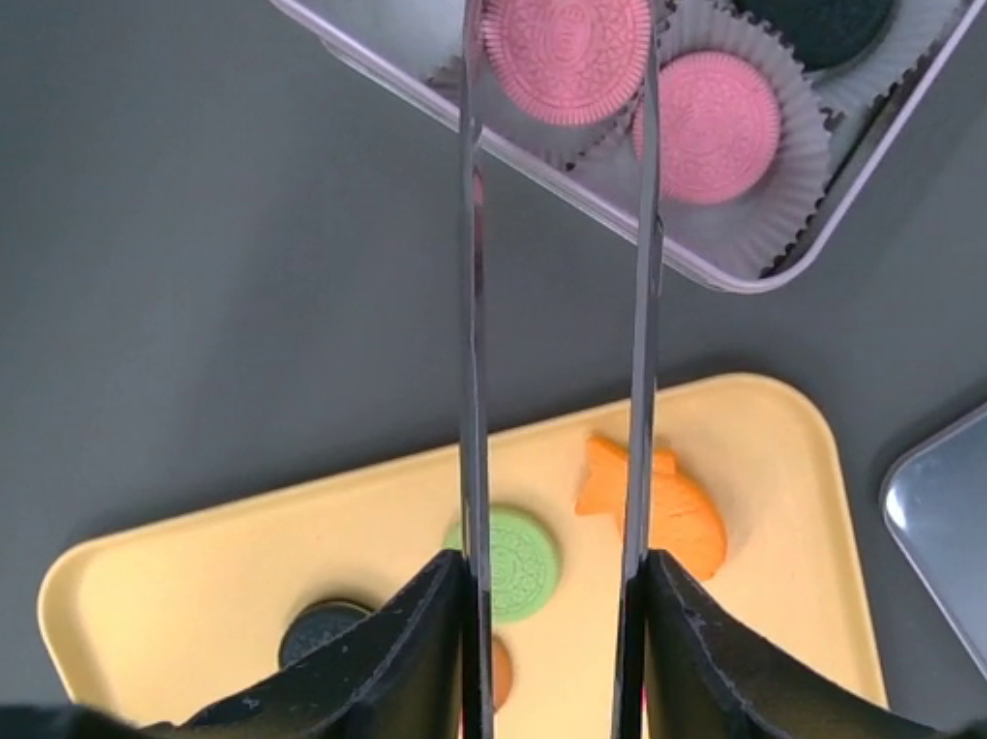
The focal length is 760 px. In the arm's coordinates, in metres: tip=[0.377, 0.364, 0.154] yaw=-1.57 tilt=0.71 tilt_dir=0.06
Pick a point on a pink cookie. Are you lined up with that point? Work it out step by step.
Pink cookie: at (568, 51)
Spot straight below the gripper: (577, 462)
Offset right in the picture ≈ 0.000 m
Offset up in the picture ≈ 0.105 m
Picture right, in the arm's axes = (cos(yaw), sin(yaw)) = (cos(-1.57), sin(-1.57)) = (0.001, -1.000)
Picture up, in the arm's axes = (-sin(yaw), cos(yaw)) = (1.000, 0.001)
Move = offset right · picture right + offset up · picture up = 0.000 · (0.001, -1.000) + 0.105 · (1.000, 0.001) = (0.105, 0.000) m
Goal = tip + move = (0.377, 0.364) + (0.105, 0.000) = (0.482, 0.364) m
Length of the move = √(0.105² + 0.000²) = 0.105 m
Lined up (within 0.02 m)? 0.105 ≥ 0.02, so no
